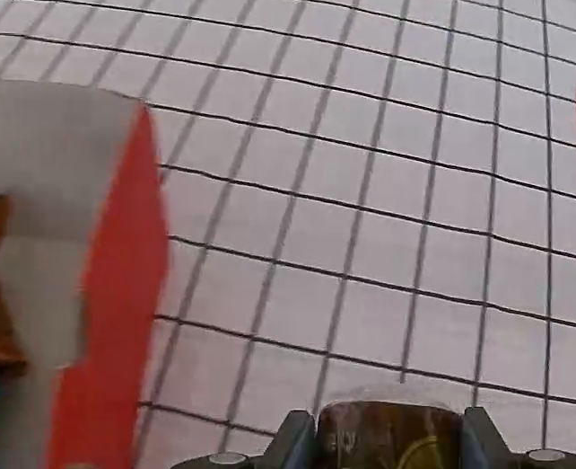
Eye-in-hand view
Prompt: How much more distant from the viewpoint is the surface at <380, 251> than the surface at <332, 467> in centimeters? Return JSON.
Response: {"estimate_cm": 23.8}

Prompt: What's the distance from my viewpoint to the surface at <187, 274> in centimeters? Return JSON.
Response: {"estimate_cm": 35.4}

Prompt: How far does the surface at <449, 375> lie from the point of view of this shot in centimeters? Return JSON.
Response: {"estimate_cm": 32.6}

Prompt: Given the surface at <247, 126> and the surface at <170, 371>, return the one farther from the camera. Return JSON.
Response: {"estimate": "surface at <247, 126>"}

